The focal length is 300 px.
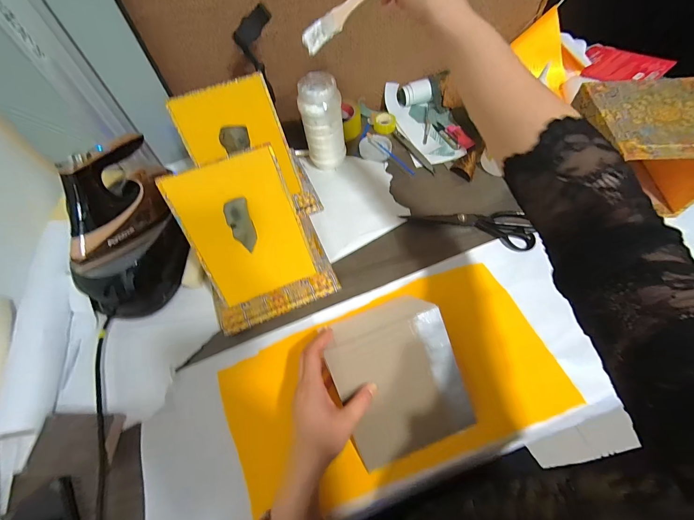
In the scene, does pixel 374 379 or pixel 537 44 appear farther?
pixel 537 44

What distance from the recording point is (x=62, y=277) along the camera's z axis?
1.665ft

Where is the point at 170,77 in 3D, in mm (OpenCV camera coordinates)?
(-335, -346, 572)

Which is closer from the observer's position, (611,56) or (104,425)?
(104,425)

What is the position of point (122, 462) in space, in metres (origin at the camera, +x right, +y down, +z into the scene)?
(-0.314, 0.284, 0.423)

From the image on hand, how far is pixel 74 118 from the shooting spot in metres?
0.566

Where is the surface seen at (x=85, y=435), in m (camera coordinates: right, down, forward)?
(-0.371, 0.250, 0.430)

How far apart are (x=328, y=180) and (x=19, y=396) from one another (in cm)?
59.1

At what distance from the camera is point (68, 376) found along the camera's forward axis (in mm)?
477

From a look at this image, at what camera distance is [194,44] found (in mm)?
557

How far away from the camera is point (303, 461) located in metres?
0.302

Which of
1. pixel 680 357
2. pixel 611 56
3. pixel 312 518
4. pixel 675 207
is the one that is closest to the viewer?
pixel 680 357

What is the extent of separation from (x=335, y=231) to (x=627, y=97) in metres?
0.524

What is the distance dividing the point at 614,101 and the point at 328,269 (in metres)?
0.531

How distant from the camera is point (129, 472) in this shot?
428 millimetres

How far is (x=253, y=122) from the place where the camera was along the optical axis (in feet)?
1.677

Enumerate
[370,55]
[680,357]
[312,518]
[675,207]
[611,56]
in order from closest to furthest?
[680,357]
[312,518]
[675,207]
[370,55]
[611,56]

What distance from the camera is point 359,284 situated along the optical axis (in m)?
0.526

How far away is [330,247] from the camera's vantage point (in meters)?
0.550

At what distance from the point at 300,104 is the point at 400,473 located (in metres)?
0.596

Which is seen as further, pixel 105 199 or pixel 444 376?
pixel 105 199

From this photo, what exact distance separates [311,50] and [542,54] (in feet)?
1.929

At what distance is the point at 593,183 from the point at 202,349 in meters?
0.531
